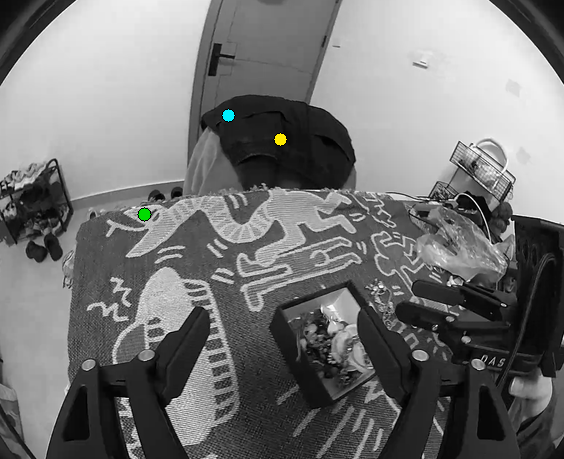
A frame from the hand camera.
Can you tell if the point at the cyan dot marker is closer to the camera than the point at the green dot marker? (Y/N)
N
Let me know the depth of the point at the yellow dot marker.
58.3 centimetres
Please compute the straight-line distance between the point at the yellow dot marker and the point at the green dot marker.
40.4 centimetres
